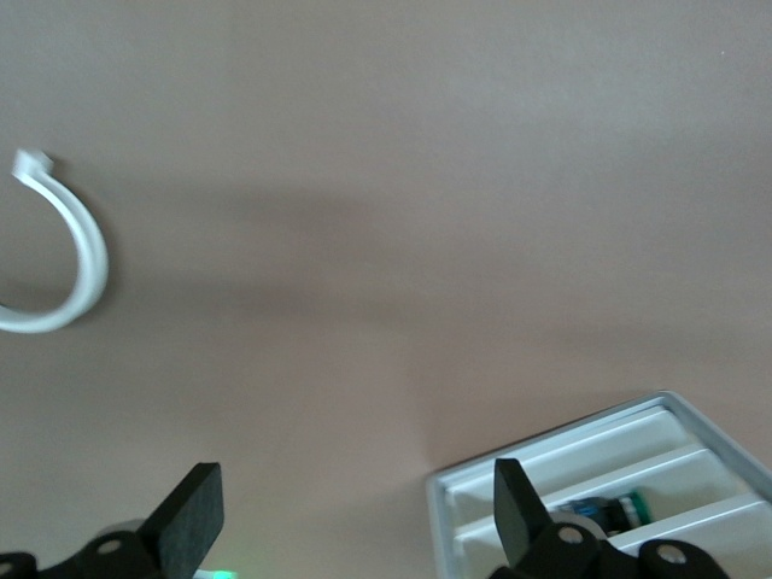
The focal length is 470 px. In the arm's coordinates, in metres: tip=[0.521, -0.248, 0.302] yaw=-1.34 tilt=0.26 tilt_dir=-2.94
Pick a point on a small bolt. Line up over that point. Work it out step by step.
Small bolt: pixel (671, 554)
Spot straight below the gripper: (380, 251)
Error right in the image: about 0.069 m
Error up in the image: about 0.030 m (measured in the arm's xy plane; from this camera angle, the point appears below the landing spot)
Image right, in the arm's axes = (cos(yaw), sin(yaw)) = (cos(-1.34), sin(-1.34)) = (0.229, -0.973)
Image up, in the arm's axes = (-sin(yaw), cos(yaw)) = (0.973, 0.229)
Move = error right * image right + error up * image up = 0.069 * (0.229, -0.973) + 0.030 * (0.973, 0.229) = (0.045, -0.060) m
New position = tip + move = (0.521, -0.248) + (0.045, -0.060) = (0.566, -0.308) m
Distance to move = sqrt(0.045^2 + (-0.060)^2) = 0.075 m
Lined up before moving (within 0.02 m)? 0.075 >= 0.02, so no
